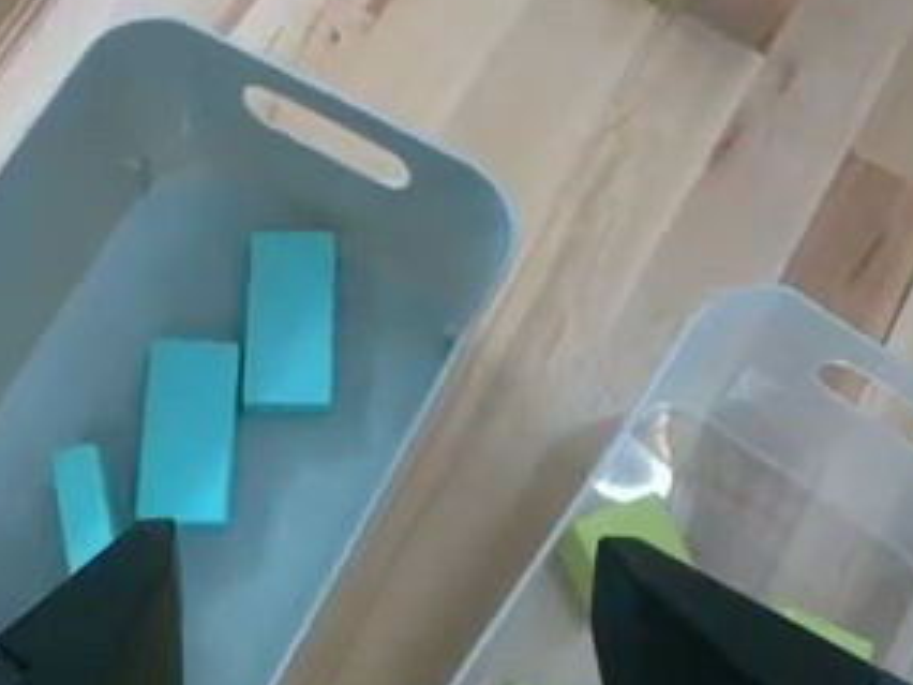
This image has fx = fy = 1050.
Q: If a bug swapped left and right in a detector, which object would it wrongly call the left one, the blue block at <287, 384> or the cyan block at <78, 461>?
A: the blue block
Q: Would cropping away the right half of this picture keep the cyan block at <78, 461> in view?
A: yes
